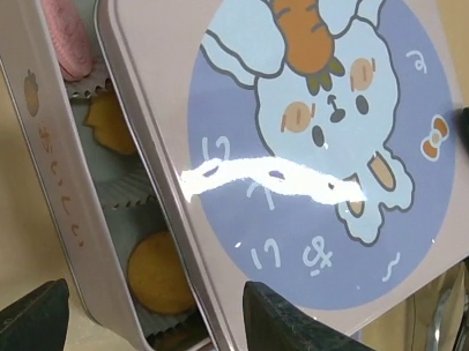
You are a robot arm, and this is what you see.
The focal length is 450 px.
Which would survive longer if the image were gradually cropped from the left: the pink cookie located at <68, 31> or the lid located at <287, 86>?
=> The lid
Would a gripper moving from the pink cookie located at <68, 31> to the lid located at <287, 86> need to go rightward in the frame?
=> Yes
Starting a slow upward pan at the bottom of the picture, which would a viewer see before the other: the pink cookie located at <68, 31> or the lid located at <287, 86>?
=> The lid
